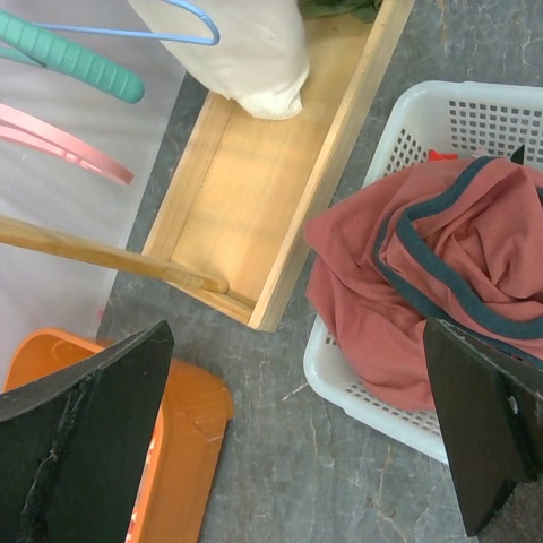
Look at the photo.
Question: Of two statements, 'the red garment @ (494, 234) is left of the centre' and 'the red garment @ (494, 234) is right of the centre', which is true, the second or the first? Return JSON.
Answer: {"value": "the second"}

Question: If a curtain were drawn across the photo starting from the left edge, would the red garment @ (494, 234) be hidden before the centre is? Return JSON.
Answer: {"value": "no"}

